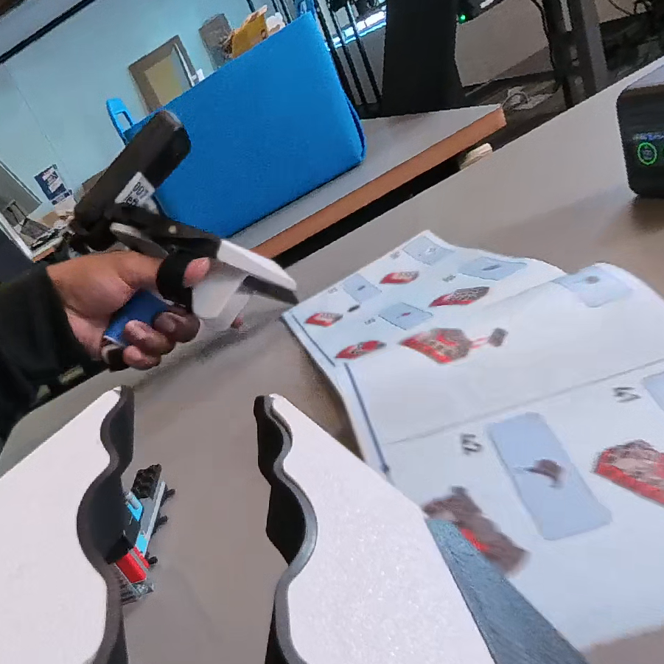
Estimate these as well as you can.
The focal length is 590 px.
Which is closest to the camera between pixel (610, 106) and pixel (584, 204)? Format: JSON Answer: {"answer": "pixel (584, 204)"}
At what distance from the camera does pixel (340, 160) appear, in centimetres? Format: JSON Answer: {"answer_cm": 124.1}
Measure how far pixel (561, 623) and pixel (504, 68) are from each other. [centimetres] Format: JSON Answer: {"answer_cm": 477.2}
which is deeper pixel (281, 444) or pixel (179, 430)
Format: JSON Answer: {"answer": "pixel (179, 430)"}
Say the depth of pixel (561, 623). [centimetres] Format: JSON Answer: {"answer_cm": 17.6}
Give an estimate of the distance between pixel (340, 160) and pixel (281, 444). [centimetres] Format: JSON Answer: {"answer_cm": 117.2}
